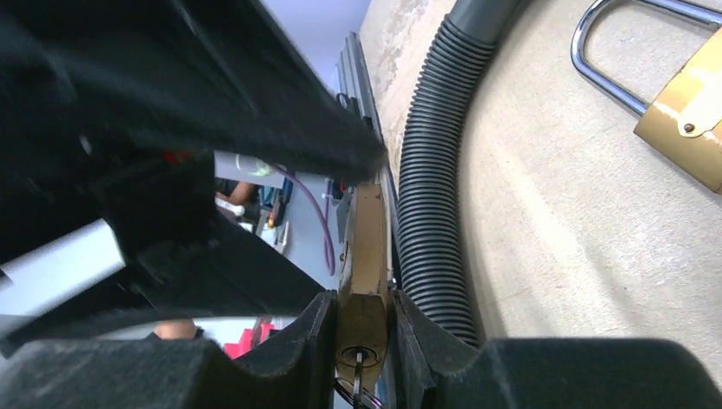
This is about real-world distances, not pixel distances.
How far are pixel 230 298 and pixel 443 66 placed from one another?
0.23 m

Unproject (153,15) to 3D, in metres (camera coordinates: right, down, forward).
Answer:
(-0.058, -0.053, 0.106)

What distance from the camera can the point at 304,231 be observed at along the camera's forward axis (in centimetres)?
78.9

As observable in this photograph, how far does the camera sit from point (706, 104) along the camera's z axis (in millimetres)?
140

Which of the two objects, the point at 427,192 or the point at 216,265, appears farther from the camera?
the point at 427,192

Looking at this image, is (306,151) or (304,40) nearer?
(306,151)

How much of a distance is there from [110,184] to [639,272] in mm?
226

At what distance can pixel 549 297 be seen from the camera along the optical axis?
8.34 inches

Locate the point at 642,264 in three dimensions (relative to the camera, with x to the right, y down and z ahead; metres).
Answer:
(0.128, 0.027, 0.168)

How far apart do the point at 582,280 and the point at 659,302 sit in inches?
1.49

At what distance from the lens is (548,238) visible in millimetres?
219

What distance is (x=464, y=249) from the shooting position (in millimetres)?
294

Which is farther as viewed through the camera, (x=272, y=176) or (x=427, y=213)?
(x=272, y=176)

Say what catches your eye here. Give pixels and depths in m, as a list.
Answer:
- desk (583, 256): 0.197 m
- key (367, 377): 0.117 m
- corrugated hose (431, 168): 0.303 m
- brass padlock (364, 246): 0.124 m

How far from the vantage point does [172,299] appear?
0.511ft

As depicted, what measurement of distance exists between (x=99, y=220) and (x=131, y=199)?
0.063 ft

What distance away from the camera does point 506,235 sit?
0.831 feet

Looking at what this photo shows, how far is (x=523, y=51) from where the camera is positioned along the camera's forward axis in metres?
0.27
